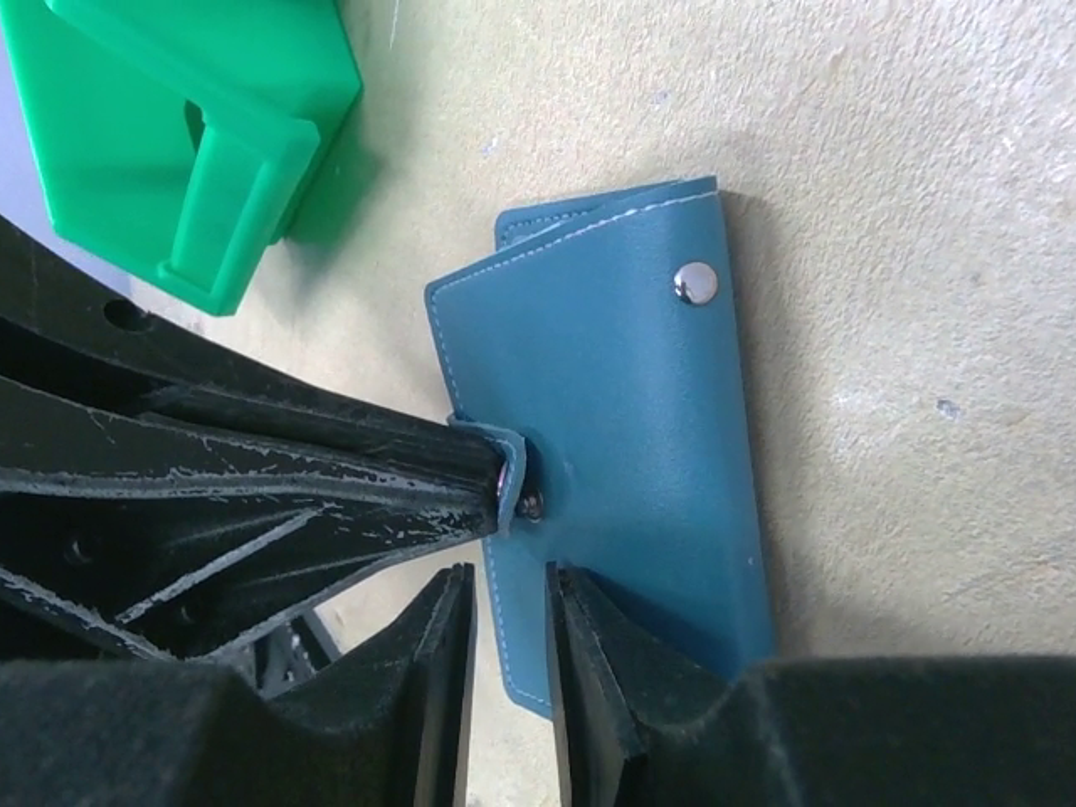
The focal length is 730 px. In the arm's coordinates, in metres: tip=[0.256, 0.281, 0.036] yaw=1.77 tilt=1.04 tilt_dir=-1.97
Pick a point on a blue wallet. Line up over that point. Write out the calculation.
Blue wallet: at (585, 343)
Spot straight below the gripper: (552, 530)
Gap right in the image ~ 0.010 m
Gap up in the image ~ 0.042 m
Image right, in the arm's axes = (cos(yaw), sin(yaw)) = (cos(1.77), sin(1.77)) = (-0.198, 0.980)
Image up, in the arm's axes = (-sin(yaw), cos(yaw)) = (-0.980, -0.198)
Move = gap right * image right + gap up * image up = 0.010 * (-0.198, 0.980) + 0.042 * (-0.980, -0.198) = (-0.043, 0.001) m
New position = tip + move = (0.256, 0.281) + (-0.043, 0.001) = (0.213, 0.282) m
Distance to move = sqrt((-0.043)**2 + 0.001**2) = 0.043 m
Lined up before moving (within 0.02 m)? 0.043 >= 0.02, so no
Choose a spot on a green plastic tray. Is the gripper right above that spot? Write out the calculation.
Green plastic tray: at (140, 121)
Spot straight below the gripper: (552, 530)
Gap right in the image ~ -0.224 m
Gap up in the image ~ 0.093 m
Image right, in the arm's axes = (cos(yaw), sin(yaw)) = (cos(1.77), sin(1.77)) = (-0.198, 0.980)
Image up, in the arm's axes = (-sin(yaw), cos(yaw)) = (-0.980, -0.198)
Move = gap right * image right + gap up * image up = -0.224 * (-0.198, 0.980) + 0.093 * (-0.980, -0.198) = (-0.047, -0.238) m
New position = tip + move = (0.256, 0.281) + (-0.047, -0.238) = (0.209, 0.043) m
Distance to move = sqrt((-0.047)**2 + (-0.238)**2) = 0.243 m
Lined up (within 0.02 m)? 0.243 >= 0.02, so no
